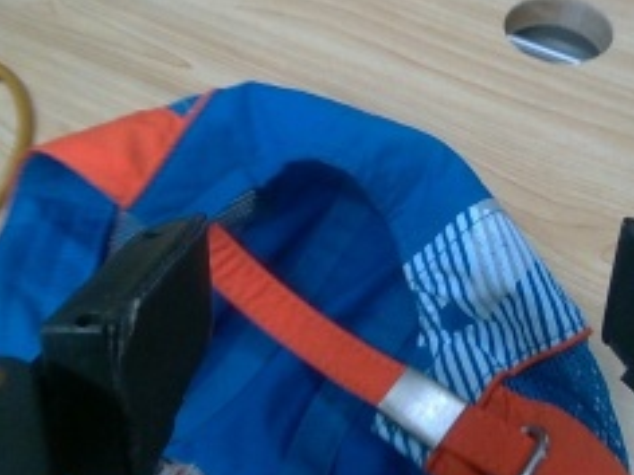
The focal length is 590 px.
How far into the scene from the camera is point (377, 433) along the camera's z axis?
0.16 m

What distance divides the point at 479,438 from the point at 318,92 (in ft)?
0.55

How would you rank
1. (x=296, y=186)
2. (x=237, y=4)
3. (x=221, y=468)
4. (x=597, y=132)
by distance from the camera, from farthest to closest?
(x=237, y=4)
(x=597, y=132)
(x=296, y=186)
(x=221, y=468)

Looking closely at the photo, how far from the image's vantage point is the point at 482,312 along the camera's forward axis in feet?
0.54

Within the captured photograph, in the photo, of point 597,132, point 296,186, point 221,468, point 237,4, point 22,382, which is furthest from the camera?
point 237,4

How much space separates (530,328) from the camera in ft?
0.51

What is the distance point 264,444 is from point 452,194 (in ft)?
0.29

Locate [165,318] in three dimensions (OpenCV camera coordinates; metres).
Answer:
(-0.020, 0.011, 0.080)

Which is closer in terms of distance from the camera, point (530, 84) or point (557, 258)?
point (557, 258)

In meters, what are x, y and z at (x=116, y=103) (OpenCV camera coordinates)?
(-0.090, -0.061, 0.268)

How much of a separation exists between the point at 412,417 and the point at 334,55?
7.02 inches

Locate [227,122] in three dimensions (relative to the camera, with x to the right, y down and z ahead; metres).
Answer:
(-0.027, -0.036, 0.182)

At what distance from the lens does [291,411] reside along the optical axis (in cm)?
17.4

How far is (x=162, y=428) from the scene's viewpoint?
0.261 ft

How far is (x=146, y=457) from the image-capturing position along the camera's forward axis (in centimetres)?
7.4

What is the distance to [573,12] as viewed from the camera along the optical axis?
0.27 metres

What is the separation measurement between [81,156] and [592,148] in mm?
187

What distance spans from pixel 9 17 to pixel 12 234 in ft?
0.60

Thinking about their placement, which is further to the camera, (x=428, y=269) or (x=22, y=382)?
(x=428, y=269)

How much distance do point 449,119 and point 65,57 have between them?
0.618 ft

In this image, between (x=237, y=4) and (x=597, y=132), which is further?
(x=237, y=4)

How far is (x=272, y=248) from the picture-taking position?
0.660 feet

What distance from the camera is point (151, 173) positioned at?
0.17 metres
